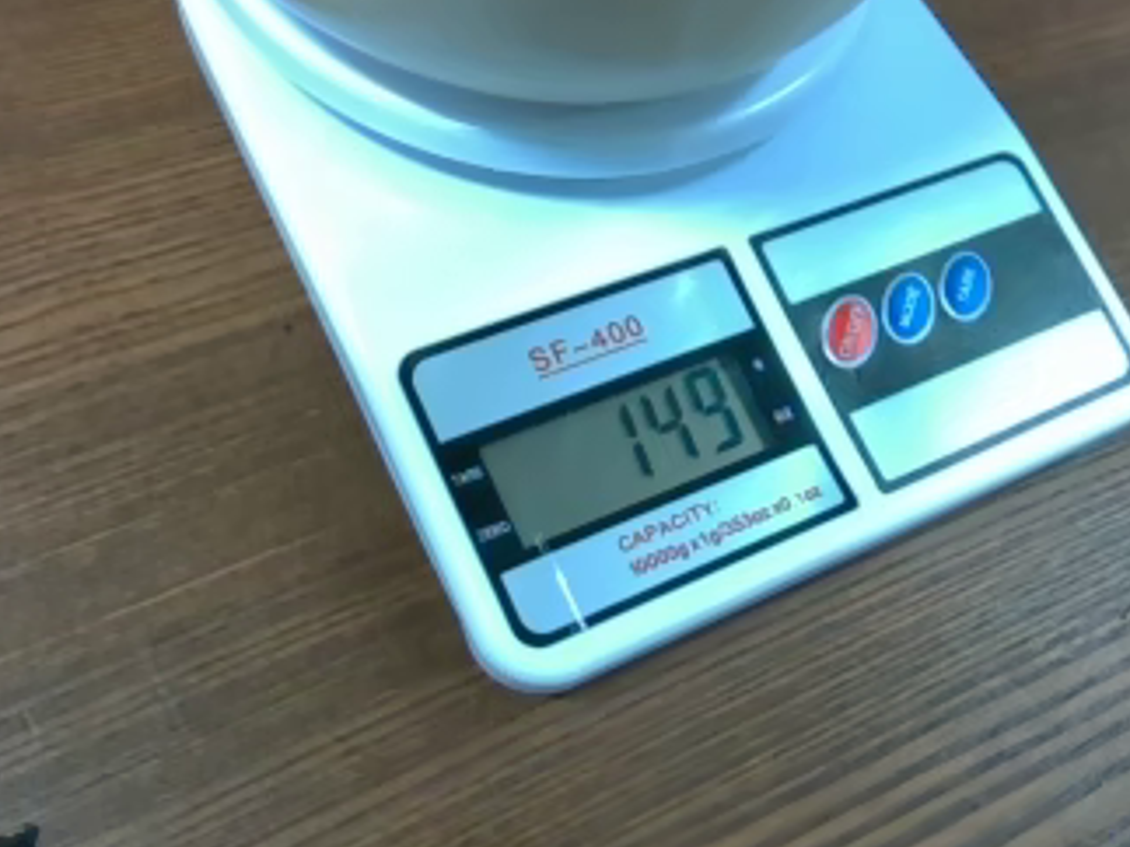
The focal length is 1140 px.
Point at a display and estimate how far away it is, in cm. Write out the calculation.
Location: (648, 439)
Opposite edges: (605, 399), (647, 499)
Span in the image = sqrt((647 - 605)^2 + (499 - 399)^2) = 108 px
True span ≈ 1.9 cm
Distance from the camera = focal length * true span / span in the image = 1140 * 1.9 / 108 = 20.1 cm
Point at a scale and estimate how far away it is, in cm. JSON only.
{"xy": [725, 316], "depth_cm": 21.2}
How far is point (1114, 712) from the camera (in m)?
0.22
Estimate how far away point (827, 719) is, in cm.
20.8
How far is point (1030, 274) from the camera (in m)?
0.23
